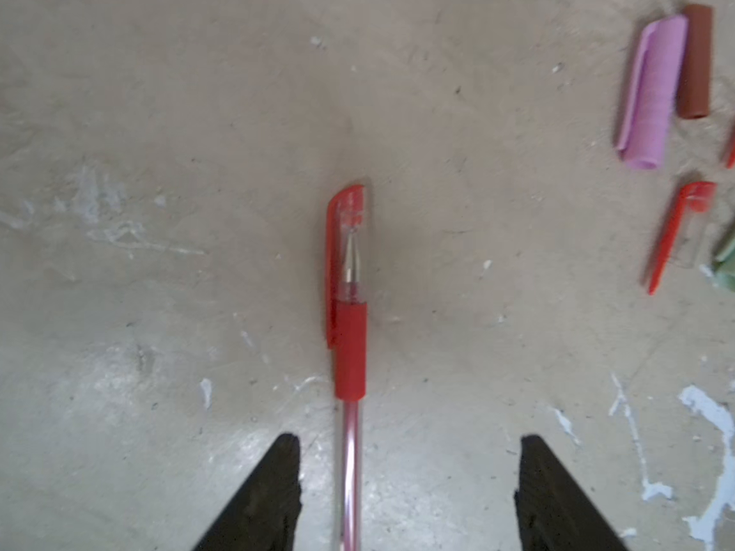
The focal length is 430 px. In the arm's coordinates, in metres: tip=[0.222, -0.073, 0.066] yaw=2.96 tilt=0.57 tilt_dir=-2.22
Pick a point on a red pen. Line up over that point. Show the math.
Red pen: at (345, 211)
Going straight down, the gripper lands at: (368, 387)
Error right in the image ≈ -0.008 m
Error up in the image ≈ 0.054 m
Image right, in the arm's axes = (cos(yaw), sin(yaw)) = (cos(2.96), sin(2.96)) = (-0.984, 0.181)
Image up, in the arm's axes = (-sin(yaw), cos(yaw)) = (-0.181, -0.984)
Move = error right · image right + error up · image up = -0.008 · (-0.984, 0.181) + 0.054 · (-0.181, -0.984) = (-0.002, -0.055) m
New position = tip + move = (0.222, -0.073) + (-0.002, -0.055) = (0.220, -0.128) m
Distance to move = √((-0.002)² + (-0.055)²) = 0.055 m
Lined up before the move (within 0.02 m)? 0.055 ≥ 0.02, so no
